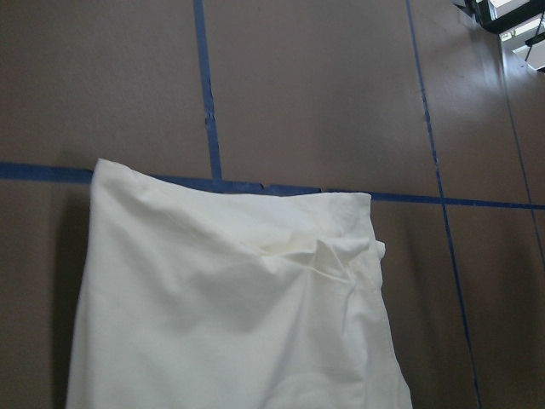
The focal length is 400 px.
Q: Which is at a greater distance from the camera, pixel (71, 19) or pixel (512, 105)?
A: pixel (512, 105)
Q: Which is the closer of the two, pixel (531, 354) or pixel (222, 274)?
A: pixel (222, 274)
Q: Depth estimate for pixel (352, 354), please. A rough figure will do.
A: 39 centimetres
Q: Which is closer: pixel (388, 220), pixel (516, 274)?
A: pixel (388, 220)
Q: Please estimate how far pixel (71, 19) lies from pixel (222, 274). A rough figure will do.
A: 21 centimetres
